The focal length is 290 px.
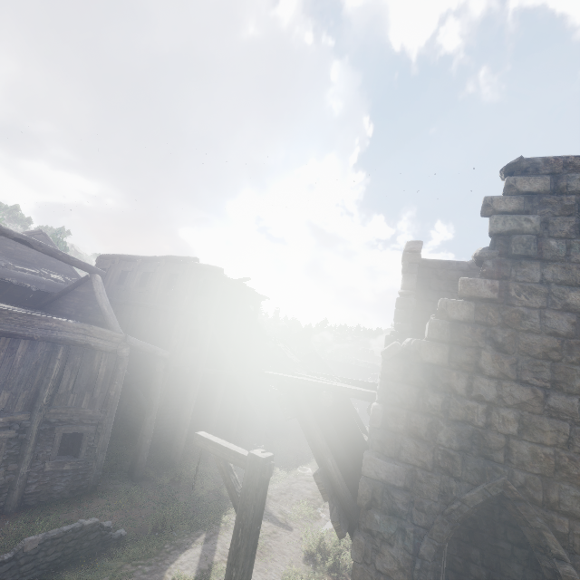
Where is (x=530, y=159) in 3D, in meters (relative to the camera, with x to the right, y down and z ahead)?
(4.48, -2.44, 5.39)

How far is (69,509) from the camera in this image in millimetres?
9766

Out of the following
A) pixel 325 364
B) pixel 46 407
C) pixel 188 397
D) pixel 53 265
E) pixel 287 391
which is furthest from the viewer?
pixel 325 364

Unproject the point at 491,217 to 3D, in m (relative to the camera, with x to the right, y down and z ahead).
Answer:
(3.69, -1.34, 5.31)

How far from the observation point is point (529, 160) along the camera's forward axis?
5391 millimetres

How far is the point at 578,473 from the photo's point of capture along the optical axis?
408cm

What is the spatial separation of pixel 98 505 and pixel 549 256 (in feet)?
49.4

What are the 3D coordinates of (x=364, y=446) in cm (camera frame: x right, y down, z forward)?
(225, 471, 873)

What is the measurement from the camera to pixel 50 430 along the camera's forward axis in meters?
9.88

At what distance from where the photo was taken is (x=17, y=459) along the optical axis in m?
9.10

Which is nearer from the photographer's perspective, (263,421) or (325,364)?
(263,421)

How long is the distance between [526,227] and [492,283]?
114 cm

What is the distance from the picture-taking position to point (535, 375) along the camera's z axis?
4.54 meters

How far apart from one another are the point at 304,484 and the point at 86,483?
10879mm

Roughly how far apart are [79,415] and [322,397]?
994cm

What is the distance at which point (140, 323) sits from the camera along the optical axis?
1596cm

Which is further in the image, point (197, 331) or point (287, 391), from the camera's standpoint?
point (197, 331)

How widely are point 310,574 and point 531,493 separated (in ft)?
28.2

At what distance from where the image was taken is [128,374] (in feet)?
50.9

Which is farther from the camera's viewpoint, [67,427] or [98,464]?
[98,464]

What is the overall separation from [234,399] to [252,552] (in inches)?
759

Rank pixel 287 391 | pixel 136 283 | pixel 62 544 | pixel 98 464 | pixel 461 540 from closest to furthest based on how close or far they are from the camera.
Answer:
pixel 287 391, pixel 62 544, pixel 461 540, pixel 98 464, pixel 136 283

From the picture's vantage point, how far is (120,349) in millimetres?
11695
